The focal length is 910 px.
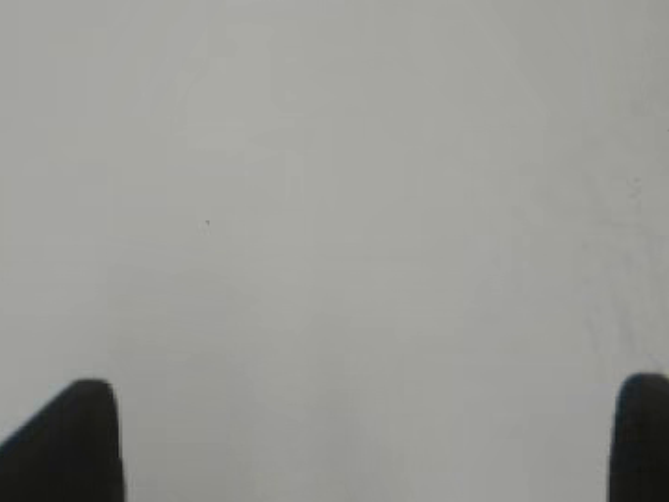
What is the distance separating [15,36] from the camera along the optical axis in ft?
2.01

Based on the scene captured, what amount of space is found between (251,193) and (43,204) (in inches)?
4.46

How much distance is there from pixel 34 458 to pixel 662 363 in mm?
383

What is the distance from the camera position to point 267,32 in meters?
0.61

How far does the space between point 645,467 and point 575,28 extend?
550 millimetres

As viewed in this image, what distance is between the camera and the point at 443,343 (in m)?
0.44

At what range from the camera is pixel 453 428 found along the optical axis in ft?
1.34

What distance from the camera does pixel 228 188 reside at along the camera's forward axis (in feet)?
1.67

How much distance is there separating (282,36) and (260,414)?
0.963 ft

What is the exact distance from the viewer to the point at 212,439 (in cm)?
40.5

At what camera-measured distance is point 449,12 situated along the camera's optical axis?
63.0 cm

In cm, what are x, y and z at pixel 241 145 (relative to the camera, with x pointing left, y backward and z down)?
(5.5, -53.5, -6.2)

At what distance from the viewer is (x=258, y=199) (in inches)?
19.87

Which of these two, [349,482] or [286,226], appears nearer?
[349,482]

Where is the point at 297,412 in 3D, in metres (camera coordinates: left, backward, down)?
(0.016, -0.414, 0.071)

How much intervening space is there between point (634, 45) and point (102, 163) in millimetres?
354

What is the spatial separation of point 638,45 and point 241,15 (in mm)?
271

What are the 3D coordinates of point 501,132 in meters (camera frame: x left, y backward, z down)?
(-0.100, -0.542, -0.071)

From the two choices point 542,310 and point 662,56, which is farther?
point 662,56

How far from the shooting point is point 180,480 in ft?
1.29
